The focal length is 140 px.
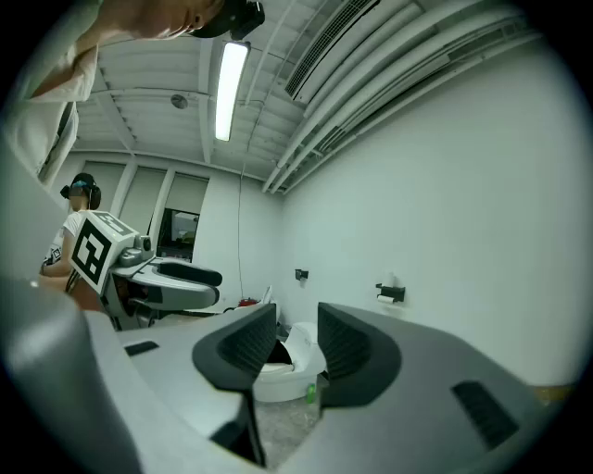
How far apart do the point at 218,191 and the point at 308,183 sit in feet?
5.25

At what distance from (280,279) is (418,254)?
2077 millimetres

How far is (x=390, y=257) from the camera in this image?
832 mm

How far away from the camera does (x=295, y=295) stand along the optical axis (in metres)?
1.84

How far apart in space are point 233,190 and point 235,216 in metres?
0.50

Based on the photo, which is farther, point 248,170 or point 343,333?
point 248,170

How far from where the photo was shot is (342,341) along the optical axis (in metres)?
0.08

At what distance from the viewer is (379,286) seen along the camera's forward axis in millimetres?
784

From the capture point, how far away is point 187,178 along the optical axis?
2032 mm

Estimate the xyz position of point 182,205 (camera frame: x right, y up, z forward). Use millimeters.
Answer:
(-1937, 519, 1962)

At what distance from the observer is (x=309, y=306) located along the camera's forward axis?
4.972 ft

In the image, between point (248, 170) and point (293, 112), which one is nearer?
point (293, 112)

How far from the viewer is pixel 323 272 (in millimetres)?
1419

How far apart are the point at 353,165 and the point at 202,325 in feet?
5.02

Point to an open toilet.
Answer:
(278, 367)

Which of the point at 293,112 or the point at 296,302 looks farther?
the point at 296,302

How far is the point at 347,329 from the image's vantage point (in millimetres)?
73

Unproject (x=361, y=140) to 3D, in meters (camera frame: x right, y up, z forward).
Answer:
(0.645, 0.953, 1.166)
